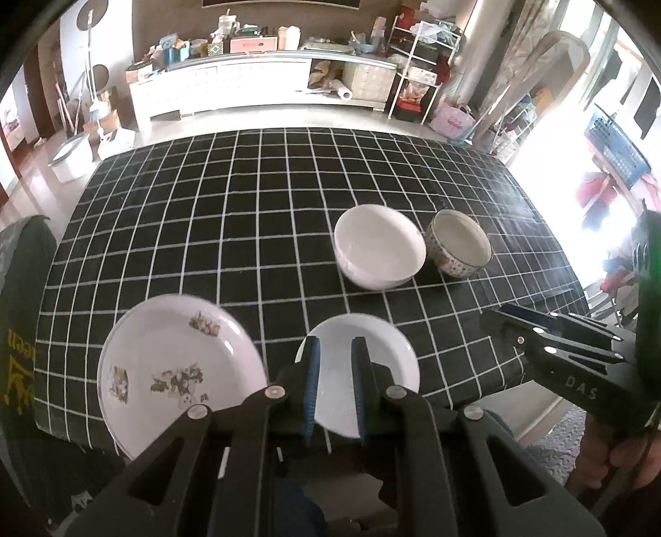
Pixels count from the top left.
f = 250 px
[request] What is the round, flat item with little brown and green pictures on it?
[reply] It is a decorated plate.
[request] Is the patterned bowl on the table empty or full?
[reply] Empty
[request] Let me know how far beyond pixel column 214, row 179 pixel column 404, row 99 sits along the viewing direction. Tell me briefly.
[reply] 42.4 inches behind.
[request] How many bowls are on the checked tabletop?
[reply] Two
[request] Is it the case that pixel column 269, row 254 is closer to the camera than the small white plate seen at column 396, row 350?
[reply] Nope
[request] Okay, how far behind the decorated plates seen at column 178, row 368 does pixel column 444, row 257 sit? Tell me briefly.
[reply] Approximately 4.2 inches.
